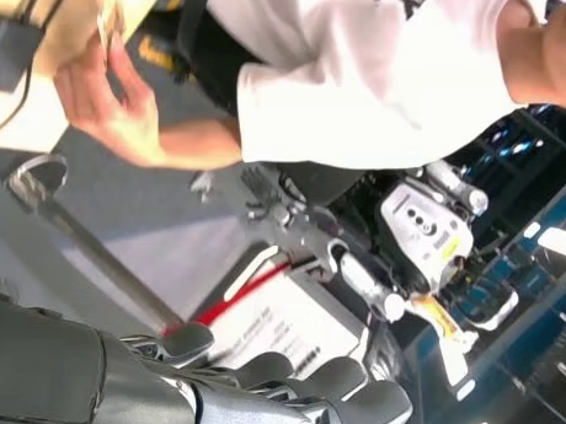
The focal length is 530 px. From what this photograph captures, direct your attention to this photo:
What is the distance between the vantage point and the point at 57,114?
1.864 ft

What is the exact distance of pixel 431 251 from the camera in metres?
1.917

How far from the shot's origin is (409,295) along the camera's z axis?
2027mm

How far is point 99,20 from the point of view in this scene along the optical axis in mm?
518

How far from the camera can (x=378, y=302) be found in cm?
194.4

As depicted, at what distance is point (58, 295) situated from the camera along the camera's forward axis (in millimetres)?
1362

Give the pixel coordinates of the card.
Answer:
(111, 16)

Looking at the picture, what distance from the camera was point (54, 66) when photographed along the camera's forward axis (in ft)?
1.683

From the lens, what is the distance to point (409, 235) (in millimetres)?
1971

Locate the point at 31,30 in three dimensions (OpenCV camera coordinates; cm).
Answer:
(-21.2, -15.3, 44.5)
